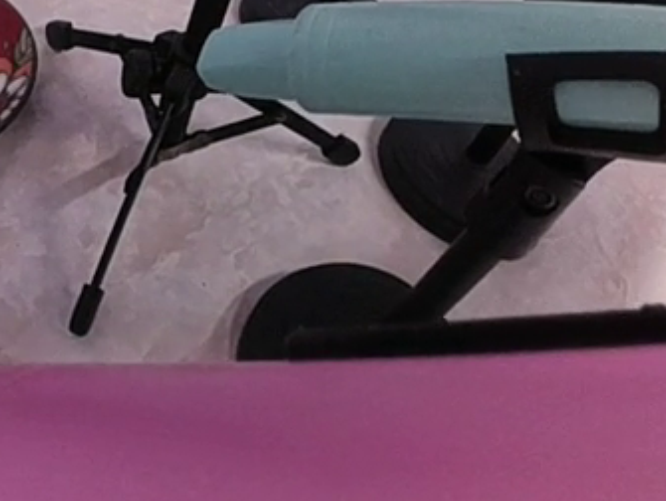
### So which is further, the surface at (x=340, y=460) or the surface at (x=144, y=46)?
Farther: the surface at (x=144, y=46)

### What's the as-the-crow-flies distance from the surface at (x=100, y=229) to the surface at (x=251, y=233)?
Approximately 75 millimetres.

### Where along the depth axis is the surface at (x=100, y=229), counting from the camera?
Its depth is about 317 millimetres.

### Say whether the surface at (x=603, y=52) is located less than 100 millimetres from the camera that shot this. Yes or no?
No.

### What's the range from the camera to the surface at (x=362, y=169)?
I'd estimate 406 millimetres.

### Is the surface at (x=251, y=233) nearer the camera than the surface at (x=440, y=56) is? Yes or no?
No.

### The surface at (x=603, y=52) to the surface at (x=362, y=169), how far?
They're about 262 millimetres apart.

